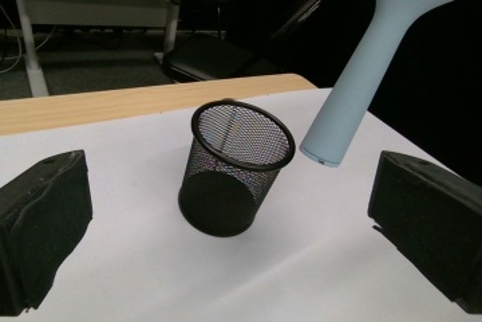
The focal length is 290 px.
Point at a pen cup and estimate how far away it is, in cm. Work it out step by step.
Pixel: (241, 150)
Endpoints: (189, 222), (259, 109)
Size in pixels = sqrt((259 - 189)^2 + (222 - 109)^2) = 133 px
Real size: about 12.7 cm
Depth = focal length * real size / size in pixels = 290 * 12.7 / 133 = 27.7 cm
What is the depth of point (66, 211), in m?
0.07
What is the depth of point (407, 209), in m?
0.08
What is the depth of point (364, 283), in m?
0.28
